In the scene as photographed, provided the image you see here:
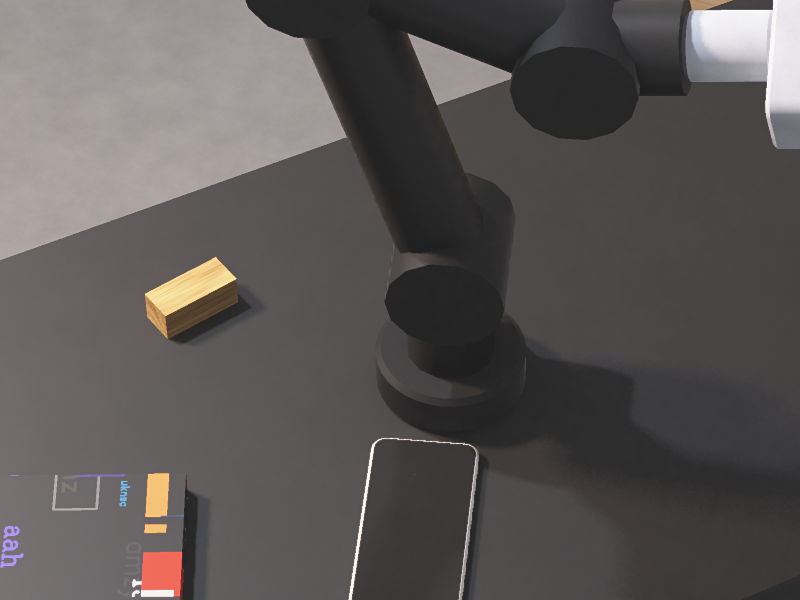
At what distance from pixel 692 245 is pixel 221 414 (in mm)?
382

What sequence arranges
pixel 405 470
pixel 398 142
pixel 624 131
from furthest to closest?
pixel 624 131 > pixel 405 470 > pixel 398 142

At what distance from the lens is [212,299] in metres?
2.246

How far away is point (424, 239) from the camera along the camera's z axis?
2.065m

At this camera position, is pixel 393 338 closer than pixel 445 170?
No

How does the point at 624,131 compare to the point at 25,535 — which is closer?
the point at 25,535

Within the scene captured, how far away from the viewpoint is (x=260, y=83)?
373.2cm

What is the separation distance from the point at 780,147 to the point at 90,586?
547mm

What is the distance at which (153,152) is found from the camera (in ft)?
11.987

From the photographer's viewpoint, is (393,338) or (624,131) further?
(624,131)

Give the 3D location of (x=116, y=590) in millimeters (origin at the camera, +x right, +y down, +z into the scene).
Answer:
(-190, 195, 2063)

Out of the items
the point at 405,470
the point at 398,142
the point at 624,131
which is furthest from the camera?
the point at 624,131

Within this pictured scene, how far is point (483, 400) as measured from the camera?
2157 millimetres

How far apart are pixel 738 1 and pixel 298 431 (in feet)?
1.864

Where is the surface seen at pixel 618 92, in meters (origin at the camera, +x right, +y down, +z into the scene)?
(0.138, -0.132, 1.950)

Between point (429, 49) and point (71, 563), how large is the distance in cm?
177.8

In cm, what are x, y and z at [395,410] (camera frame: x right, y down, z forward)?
(-0.3, 7.8, 218.4)

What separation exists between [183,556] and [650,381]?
14.31 inches

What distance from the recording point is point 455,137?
2381mm

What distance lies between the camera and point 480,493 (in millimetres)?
2141

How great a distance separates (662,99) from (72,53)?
1501mm

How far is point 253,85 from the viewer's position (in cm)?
373.0

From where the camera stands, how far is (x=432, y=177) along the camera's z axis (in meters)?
2.032
